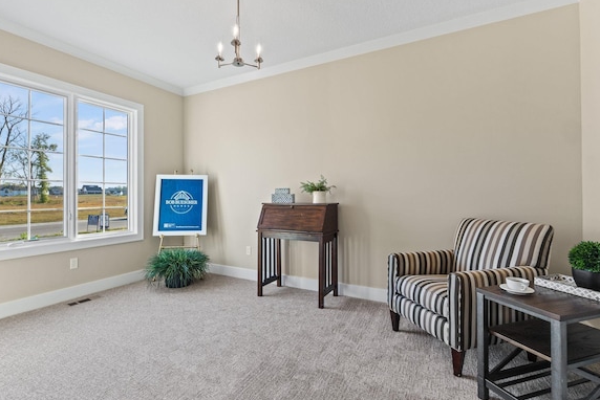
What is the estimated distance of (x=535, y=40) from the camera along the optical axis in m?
2.76

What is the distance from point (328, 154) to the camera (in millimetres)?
3705

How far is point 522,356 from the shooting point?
241 cm

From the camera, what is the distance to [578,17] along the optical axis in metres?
2.64

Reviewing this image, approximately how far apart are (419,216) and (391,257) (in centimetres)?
74

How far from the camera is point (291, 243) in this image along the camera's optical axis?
3.98m

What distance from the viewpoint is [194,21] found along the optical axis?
296cm

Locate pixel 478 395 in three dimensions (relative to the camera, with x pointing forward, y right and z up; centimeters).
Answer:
(195, 104, -114)

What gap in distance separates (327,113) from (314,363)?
2568mm

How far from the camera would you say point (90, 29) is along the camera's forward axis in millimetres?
3085

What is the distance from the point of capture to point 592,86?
2.46m

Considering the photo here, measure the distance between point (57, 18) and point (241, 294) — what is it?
3.27m

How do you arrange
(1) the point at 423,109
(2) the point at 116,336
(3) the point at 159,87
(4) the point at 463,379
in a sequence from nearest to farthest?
(4) the point at 463,379
(2) the point at 116,336
(1) the point at 423,109
(3) the point at 159,87

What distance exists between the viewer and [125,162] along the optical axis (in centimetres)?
417

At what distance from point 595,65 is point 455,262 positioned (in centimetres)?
177

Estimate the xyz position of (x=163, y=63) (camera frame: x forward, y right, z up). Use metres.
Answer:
(3.86, -1.67, 1.67)

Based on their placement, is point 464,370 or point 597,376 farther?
point 464,370

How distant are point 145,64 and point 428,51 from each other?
3.25 meters

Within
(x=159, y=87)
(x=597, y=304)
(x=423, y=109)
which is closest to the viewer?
(x=597, y=304)

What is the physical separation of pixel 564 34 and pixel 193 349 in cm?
387

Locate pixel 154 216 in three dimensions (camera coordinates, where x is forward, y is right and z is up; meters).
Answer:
(4.33, -1.98, -0.22)

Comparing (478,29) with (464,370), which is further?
(478,29)
